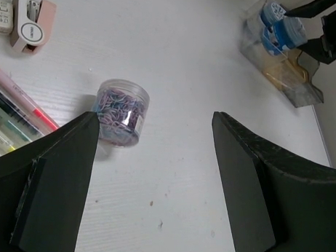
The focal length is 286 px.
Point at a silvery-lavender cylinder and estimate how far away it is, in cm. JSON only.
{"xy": [121, 121], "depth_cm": 28.4}
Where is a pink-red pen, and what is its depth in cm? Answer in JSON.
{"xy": [4, 84], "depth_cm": 26.3}
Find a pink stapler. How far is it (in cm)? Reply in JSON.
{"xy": [31, 28], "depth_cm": 27.9}
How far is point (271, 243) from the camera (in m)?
0.073
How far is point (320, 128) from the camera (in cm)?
74.2
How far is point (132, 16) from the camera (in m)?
0.420
